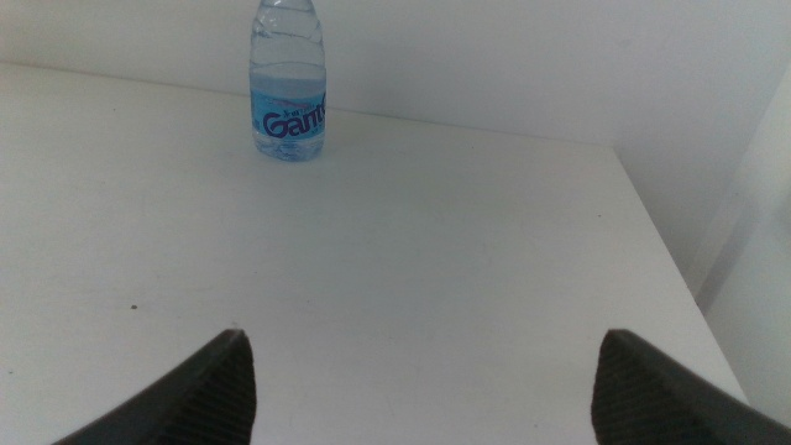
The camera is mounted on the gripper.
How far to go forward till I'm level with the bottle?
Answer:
Ignoring sideways offset, the bottle is ahead of the fingertips along the tool axis by 38.2 centimetres.
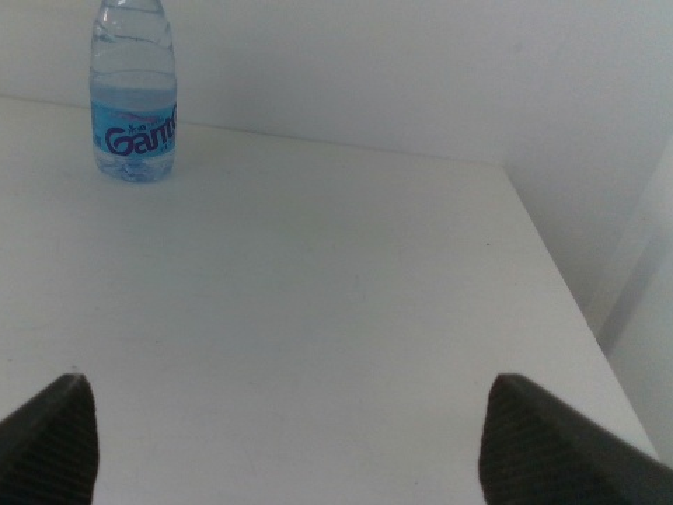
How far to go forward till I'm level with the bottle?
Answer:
Ignoring sideways offset, the bottle is ahead of the fingertips along the tool axis by 38.1 centimetres.
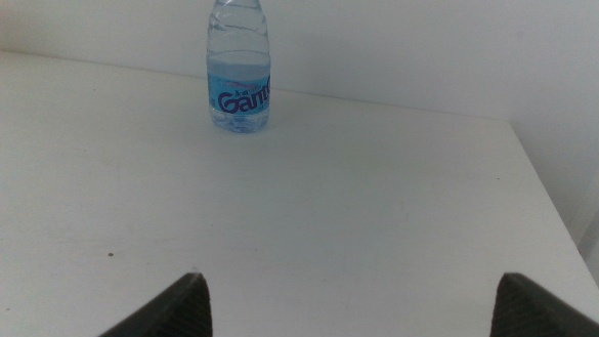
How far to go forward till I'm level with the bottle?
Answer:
Ignoring sideways offset, the bottle is ahead of the fingertips along the tool axis by 38.1 centimetres.
